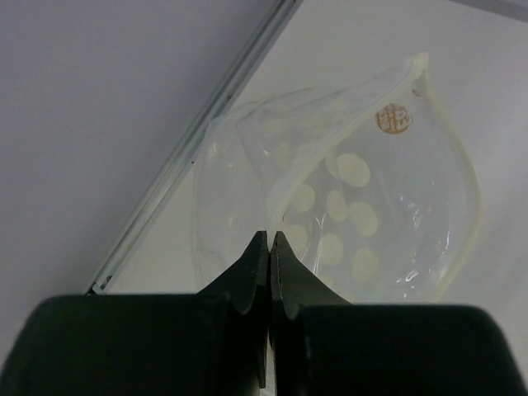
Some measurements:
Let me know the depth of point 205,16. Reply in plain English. Estimated at 456 millimeters.
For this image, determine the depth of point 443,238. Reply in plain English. Somewhere near 367 millimeters.
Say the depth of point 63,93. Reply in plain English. Roughly 355 millimeters.
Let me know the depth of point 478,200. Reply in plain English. I'd say 365 millimeters.
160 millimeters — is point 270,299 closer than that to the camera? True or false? true
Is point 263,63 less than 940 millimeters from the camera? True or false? true
